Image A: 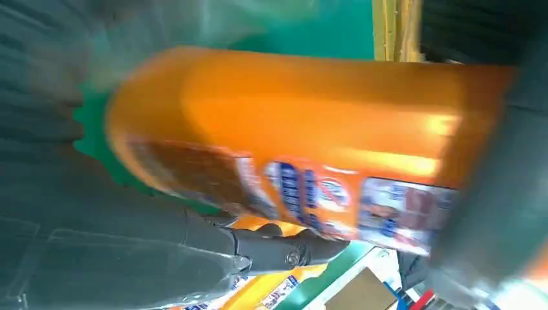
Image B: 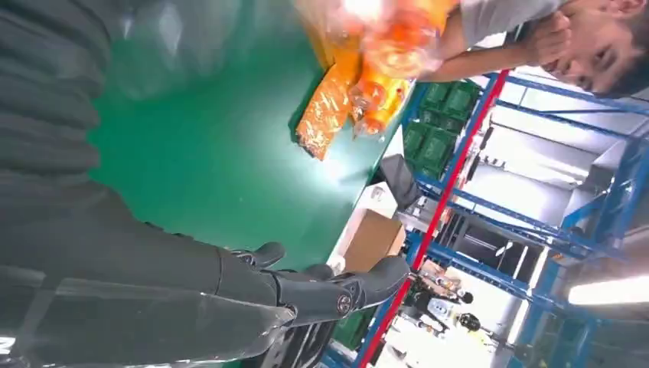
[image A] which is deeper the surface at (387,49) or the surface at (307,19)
The surface at (387,49) is further away.

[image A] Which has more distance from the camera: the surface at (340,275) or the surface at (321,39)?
It's the surface at (340,275).

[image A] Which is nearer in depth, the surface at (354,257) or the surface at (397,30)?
Looks like the surface at (397,30).

